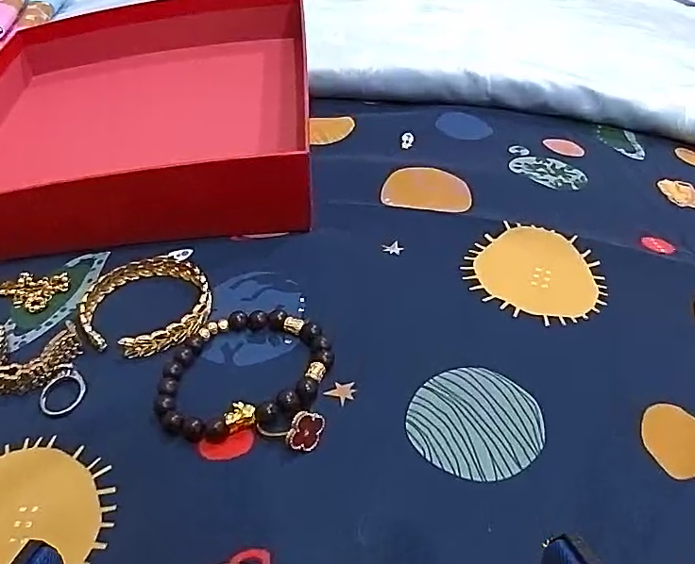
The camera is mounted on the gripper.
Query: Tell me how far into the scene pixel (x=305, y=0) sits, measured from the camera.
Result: about 61.5 cm
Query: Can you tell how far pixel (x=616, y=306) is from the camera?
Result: about 24.8 cm
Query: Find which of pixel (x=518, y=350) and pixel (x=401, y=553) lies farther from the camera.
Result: pixel (x=518, y=350)
